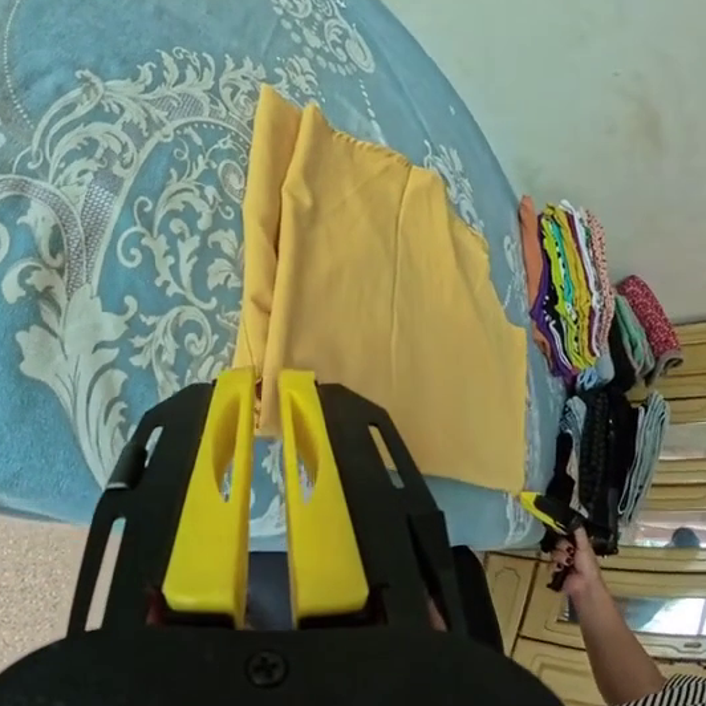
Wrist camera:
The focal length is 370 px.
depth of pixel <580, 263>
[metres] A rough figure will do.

About 1.29 m.

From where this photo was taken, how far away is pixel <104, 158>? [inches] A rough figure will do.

About 10 in.

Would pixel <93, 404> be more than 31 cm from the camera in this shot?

No.

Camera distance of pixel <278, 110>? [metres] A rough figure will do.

About 0.43 m.

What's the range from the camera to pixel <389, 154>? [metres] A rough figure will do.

About 0.66 m.

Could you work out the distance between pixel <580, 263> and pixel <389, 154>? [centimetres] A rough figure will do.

About 101 cm.

